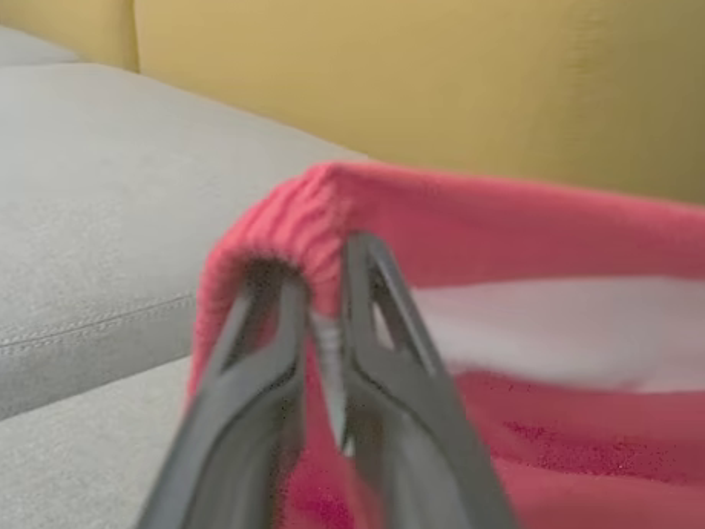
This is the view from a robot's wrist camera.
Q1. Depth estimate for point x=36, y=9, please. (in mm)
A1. I'd say 2019 mm.

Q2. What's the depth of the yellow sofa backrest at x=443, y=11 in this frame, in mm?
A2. I'd say 816 mm.

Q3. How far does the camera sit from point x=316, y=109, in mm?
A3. It's 1042 mm away.

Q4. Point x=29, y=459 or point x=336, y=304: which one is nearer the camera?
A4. Point x=336, y=304.

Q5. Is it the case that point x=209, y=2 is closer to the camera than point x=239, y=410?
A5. nope

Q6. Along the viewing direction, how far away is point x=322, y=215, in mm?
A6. Estimated at 100 mm.

